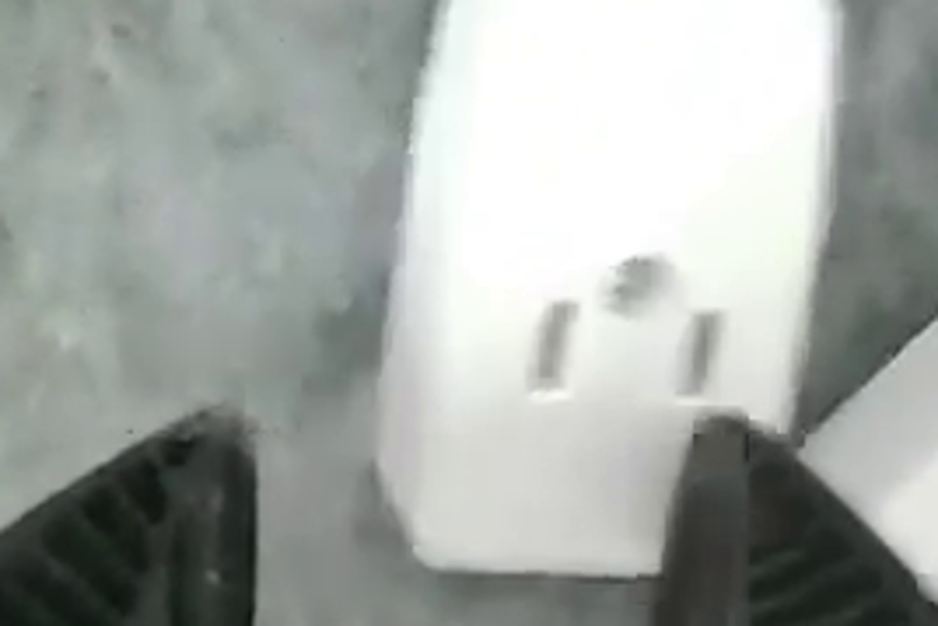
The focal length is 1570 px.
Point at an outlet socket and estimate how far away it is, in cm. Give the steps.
Location: (621, 246)
Opposite edges: (405, 195), (825, 246)
Apparent size = sqrt((825 - 405)**2 + (246 - 195)**2) = 423 px
Actual size ~ 3.4 cm
Depth = focal length * actual size / apparent size = 1570 * 3.4 / 423 = 12.6 cm
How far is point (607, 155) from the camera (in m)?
0.123
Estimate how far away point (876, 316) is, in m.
0.148
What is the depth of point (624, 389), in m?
0.126
